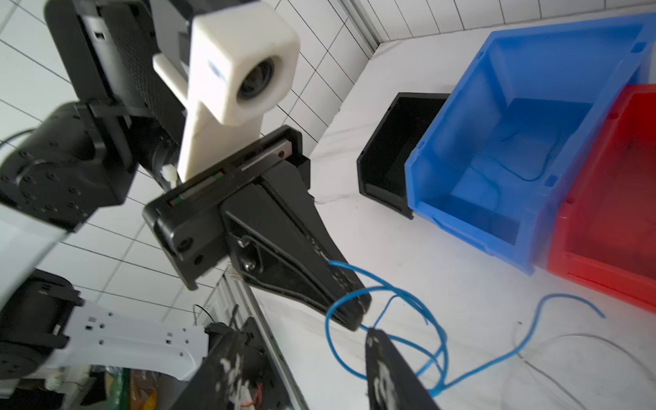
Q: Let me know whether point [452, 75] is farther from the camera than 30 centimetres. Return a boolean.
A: true
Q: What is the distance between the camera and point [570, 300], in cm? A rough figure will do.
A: ~31 centimetres
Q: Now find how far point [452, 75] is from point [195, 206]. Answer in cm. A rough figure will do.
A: ~56 centimetres
